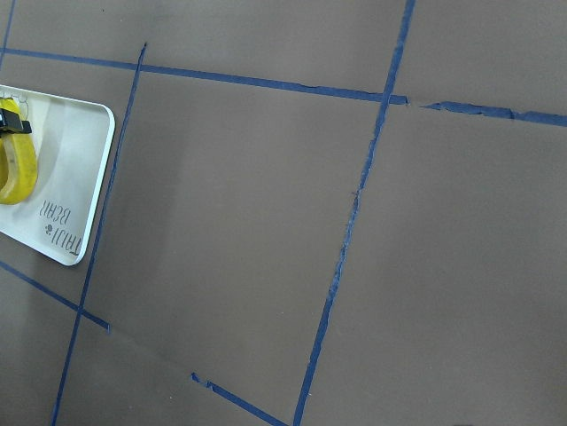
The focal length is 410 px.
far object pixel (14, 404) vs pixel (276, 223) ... pixel (14, 404)
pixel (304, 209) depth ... 49.0cm
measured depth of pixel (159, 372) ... 57.5cm
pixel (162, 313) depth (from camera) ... 58.0cm
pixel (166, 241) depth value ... 58.7cm
